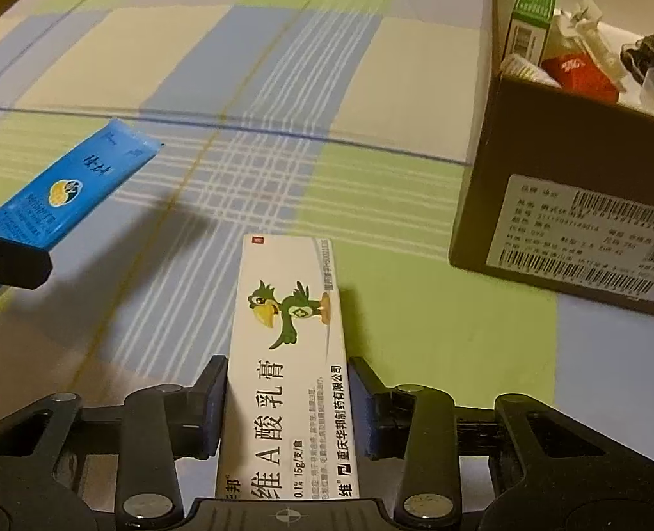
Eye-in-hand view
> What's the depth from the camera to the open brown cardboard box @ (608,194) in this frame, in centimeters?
16.9 cm
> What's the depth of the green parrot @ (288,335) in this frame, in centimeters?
14.3 cm
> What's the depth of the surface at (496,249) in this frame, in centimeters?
22.2 cm
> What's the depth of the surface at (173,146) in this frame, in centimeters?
30.6 cm
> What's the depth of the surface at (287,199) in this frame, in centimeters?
27.5 cm
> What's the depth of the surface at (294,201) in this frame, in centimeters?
27.4 cm
